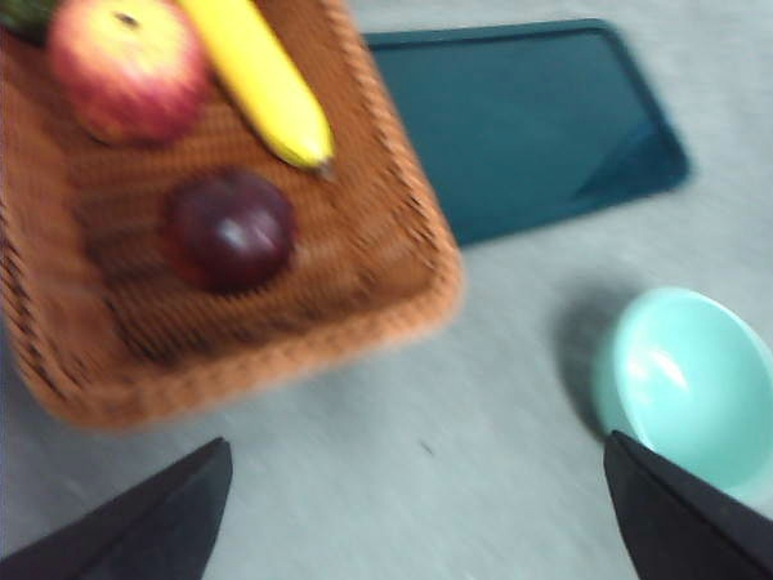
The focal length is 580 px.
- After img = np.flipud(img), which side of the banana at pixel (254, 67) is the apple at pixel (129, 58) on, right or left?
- left
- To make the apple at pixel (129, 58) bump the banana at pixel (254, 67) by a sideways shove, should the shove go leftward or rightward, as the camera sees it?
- rightward
